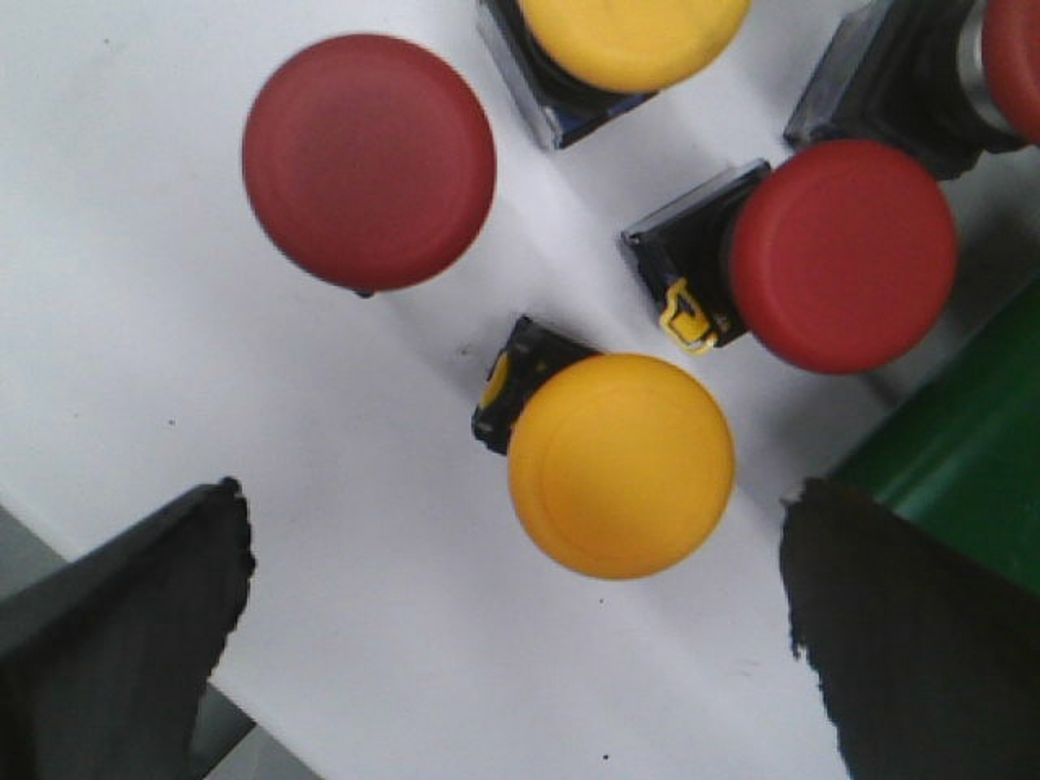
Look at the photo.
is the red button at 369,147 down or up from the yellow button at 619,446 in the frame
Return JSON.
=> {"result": "up"}
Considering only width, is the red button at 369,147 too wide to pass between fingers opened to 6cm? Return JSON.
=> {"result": false}
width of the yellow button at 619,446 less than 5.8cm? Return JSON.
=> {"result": true}
